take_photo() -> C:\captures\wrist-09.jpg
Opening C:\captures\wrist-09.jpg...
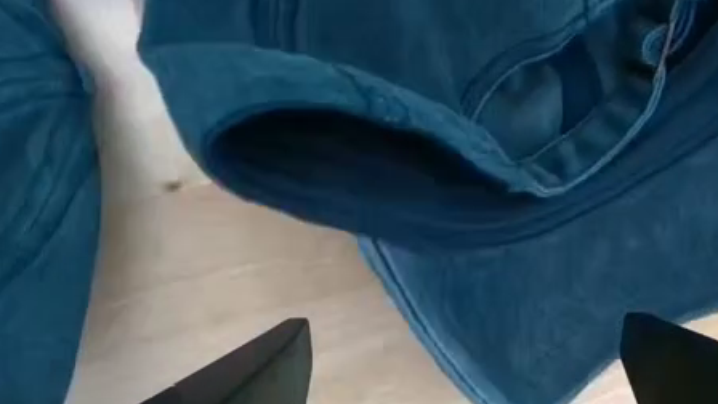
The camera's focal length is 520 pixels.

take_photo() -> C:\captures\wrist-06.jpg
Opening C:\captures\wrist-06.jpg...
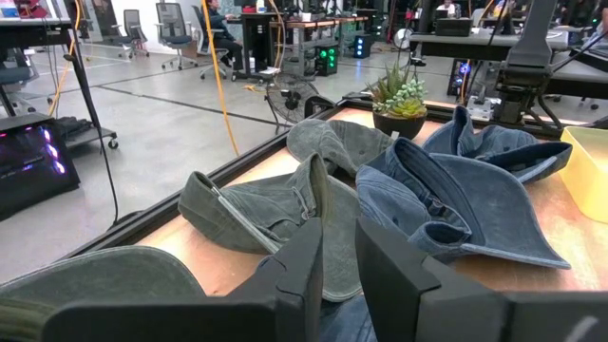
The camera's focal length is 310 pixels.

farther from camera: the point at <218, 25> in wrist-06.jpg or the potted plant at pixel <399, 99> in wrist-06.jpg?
The point at <218, 25> in wrist-06.jpg is more distant.
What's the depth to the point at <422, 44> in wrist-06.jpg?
Maybe 1.12 m.
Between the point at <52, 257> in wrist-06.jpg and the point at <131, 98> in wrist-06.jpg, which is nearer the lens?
Going with the point at <52, 257> in wrist-06.jpg.
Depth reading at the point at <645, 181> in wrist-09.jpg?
0.17 m.
